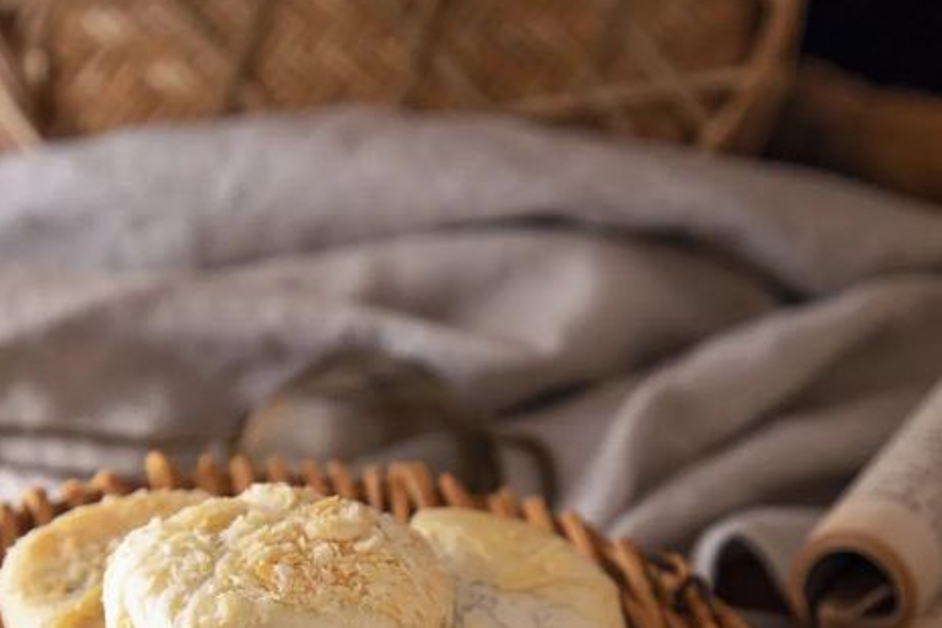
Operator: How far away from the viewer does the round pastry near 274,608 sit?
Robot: 51.3cm
